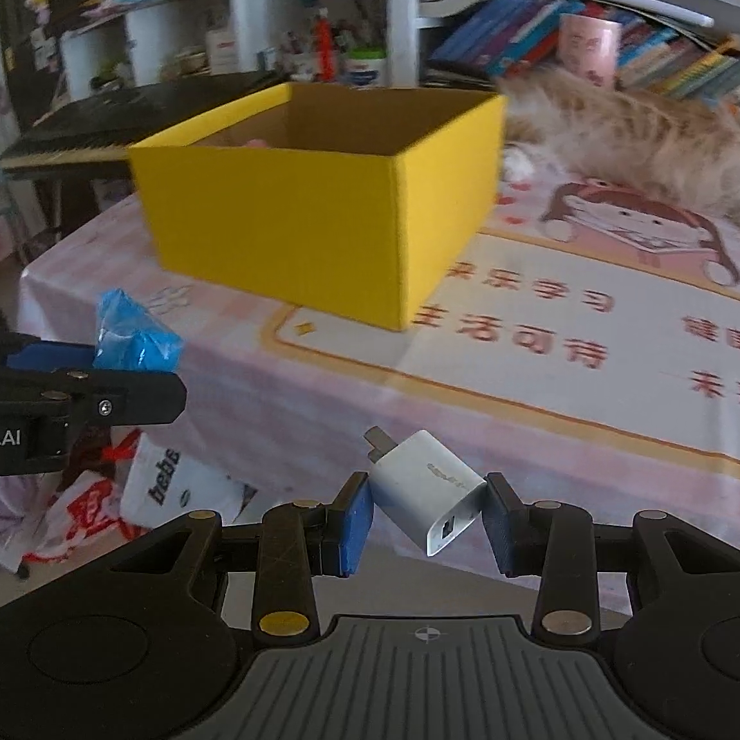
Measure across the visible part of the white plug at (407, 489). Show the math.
True size ≈ 2.5 cm
Edge pixels: (385, 513), (446, 449)
Apparent size = √((446 - 385)² + (513 - 449)²) = 88 px
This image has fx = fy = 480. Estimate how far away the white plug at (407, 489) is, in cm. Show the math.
Distance = focal length · true size / apparent size = 480 · 2.5 / 88 = 13.6 cm
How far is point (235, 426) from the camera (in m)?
0.35
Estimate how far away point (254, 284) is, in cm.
33.4
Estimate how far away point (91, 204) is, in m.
1.31
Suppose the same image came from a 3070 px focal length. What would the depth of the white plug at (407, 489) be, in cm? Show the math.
Distance = focal length · true size / apparent size = 3070 · 2.5 / 88 = 87.2 cm
